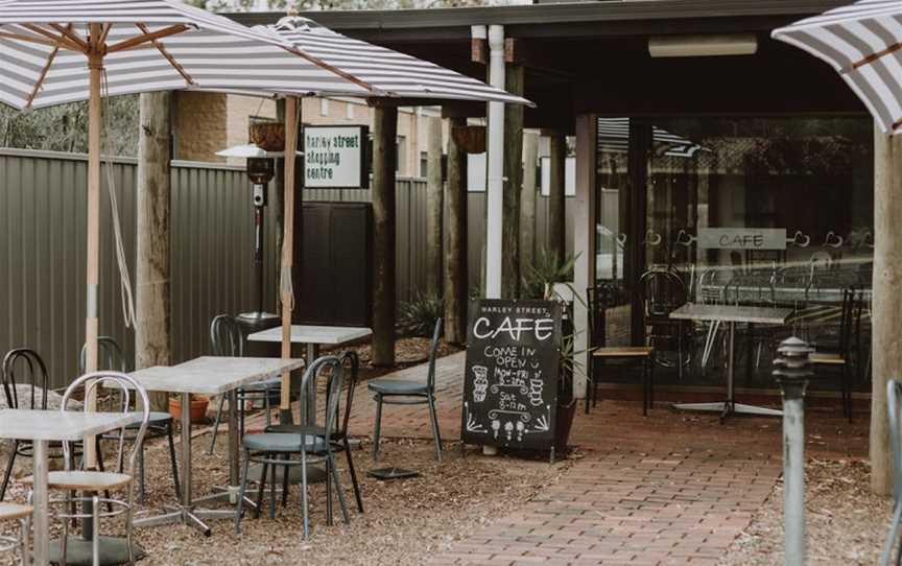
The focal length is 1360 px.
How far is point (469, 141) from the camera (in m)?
14.297
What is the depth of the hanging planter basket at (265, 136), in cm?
1190.6
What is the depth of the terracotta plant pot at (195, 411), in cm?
1048.4
